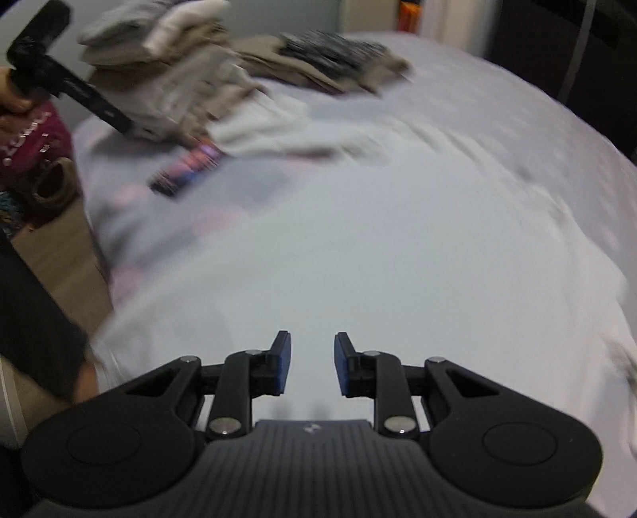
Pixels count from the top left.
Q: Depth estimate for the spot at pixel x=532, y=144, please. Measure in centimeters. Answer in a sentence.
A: The depth at the spot at pixel x=532, y=144 is 54.9 centimetres.
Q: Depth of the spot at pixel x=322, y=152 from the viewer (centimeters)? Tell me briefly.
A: The depth of the spot at pixel x=322, y=152 is 44.2 centimetres.
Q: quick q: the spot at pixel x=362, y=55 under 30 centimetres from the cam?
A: no
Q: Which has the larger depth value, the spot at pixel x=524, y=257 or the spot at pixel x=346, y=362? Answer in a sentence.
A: Of the spot at pixel x=524, y=257 and the spot at pixel x=346, y=362, the more distant from the viewpoint is the spot at pixel x=524, y=257.
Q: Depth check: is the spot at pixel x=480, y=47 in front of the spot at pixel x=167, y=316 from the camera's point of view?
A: no
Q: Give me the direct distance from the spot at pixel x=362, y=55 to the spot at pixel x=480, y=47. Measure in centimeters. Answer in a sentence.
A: The spot at pixel x=362, y=55 and the spot at pixel x=480, y=47 sit about 203.0 centimetres from each other.
